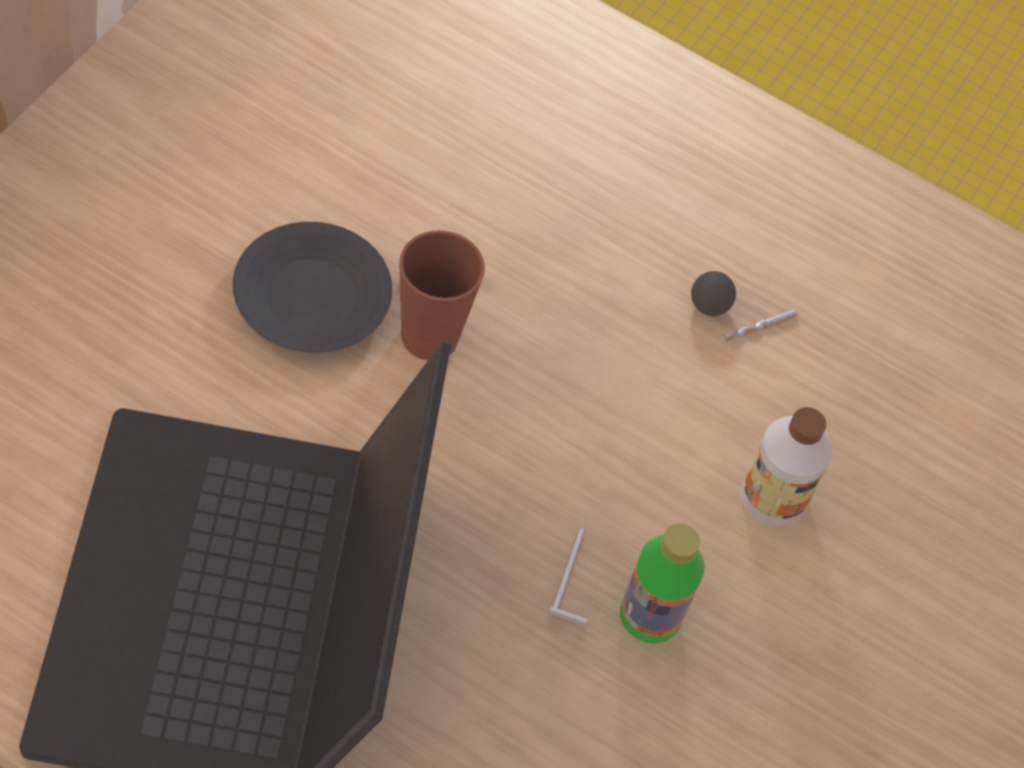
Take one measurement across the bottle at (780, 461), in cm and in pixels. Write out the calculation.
Real size ≈ 5.9 cm
Endpoints: (757, 450), (819, 481)
Size in the image = √((819 - 757)² + (481 - 450)²) = 69 px
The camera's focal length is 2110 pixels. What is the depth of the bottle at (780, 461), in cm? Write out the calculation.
Distance from the camera = focal length · real size / size in the image = 2110 · 5.9 / 69 = 180.4 cm
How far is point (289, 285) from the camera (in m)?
1.96
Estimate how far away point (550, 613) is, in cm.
181.1
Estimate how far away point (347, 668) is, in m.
1.64
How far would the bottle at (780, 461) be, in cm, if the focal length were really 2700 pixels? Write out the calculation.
Distance from the camera = focal length · real size / size in the image = 2700 · 5.9 / 69 = 230.9 cm
